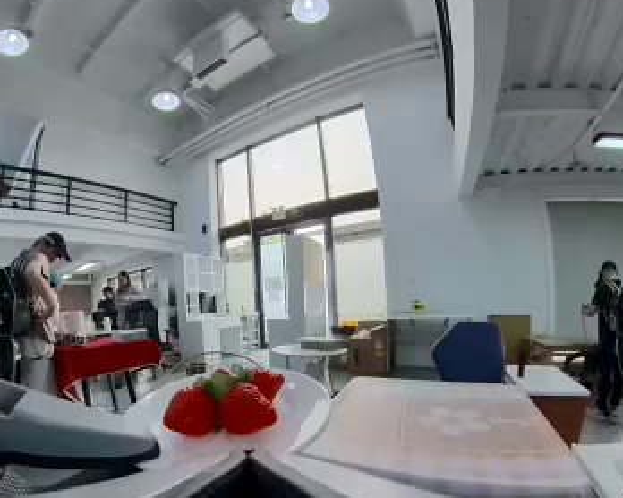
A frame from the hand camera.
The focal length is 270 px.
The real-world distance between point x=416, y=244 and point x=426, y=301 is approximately 833mm.
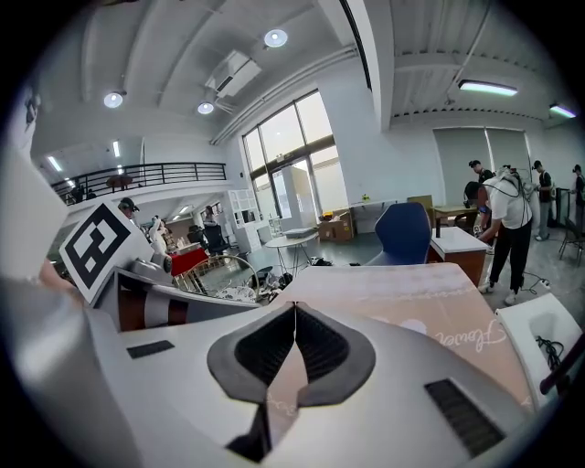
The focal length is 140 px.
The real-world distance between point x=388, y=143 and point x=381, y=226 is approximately 2857mm.
